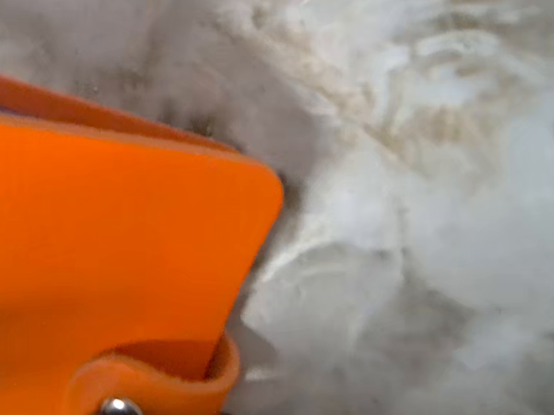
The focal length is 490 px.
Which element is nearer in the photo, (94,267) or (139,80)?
(94,267)

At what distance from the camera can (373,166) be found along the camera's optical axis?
3.49 inches

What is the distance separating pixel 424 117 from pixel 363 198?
0.015m

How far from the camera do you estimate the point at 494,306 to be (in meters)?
0.087

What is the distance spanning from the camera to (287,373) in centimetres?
9.6

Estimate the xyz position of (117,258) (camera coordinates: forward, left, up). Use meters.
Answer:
(0.077, 0.026, -0.008)

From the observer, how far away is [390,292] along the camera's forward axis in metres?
0.090

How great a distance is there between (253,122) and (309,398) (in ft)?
0.157

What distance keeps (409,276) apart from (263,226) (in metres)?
0.024

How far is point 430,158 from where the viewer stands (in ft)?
0.283

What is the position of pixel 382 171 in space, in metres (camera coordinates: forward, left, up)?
(0.088, -0.016, 0.006)

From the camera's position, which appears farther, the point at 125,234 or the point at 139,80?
the point at 139,80

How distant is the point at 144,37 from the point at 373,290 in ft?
0.206

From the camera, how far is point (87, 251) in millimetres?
73

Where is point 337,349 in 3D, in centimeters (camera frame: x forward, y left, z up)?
(9.4, -0.9, -2.3)

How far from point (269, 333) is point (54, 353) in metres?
0.039

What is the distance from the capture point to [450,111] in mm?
85

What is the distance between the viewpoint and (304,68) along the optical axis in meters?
0.089

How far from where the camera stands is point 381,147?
88 mm

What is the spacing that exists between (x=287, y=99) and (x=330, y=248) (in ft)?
0.085
